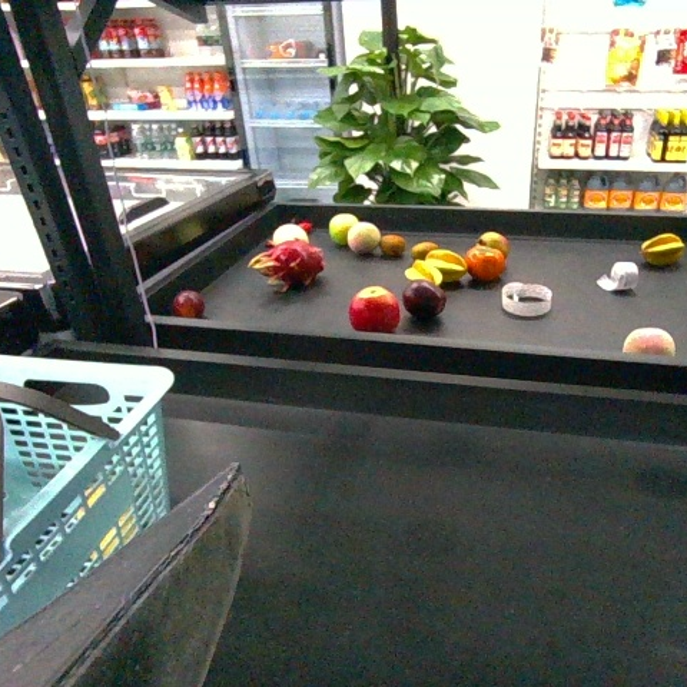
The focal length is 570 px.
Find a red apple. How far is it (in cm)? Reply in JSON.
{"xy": [372, 307], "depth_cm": 100.9}
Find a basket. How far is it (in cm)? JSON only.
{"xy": [102, 490], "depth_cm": 52.5}
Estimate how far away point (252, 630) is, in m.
0.555
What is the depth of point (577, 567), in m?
0.610
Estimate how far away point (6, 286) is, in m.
0.985
